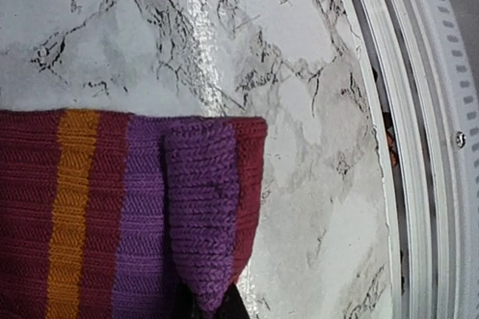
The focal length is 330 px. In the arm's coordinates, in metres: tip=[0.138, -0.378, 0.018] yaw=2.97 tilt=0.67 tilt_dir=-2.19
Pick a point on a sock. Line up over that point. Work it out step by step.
Sock: at (49, 229)
Spot straight below the gripper: (201, 288)
Gap right in the image ≈ -0.047 m
Gap up in the image ≈ 0.023 m
Image right, in the arm's axes = (cos(yaw), sin(yaw)) = (cos(2.97), sin(2.97)) = (-0.985, 0.171)
Image up, in the arm's axes = (-sin(yaw), cos(yaw)) = (-0.171, -0.985)
Move = gap right · image right + gap up · image up = -0.047 · (-0.985, 0.171) + 0.023 · (-0.171, -0.985) = (0.042, -0.031) m
Goal = tip + move = (0.138, -0.378) + (0.042, -0.031) = (0.180, -0.409) m
Length of the move = √(0.042² + (-0.031)²) = 0.052 m
Lined up before the move (within 0.02 m)? 0.052 ≥ 0.02, so no
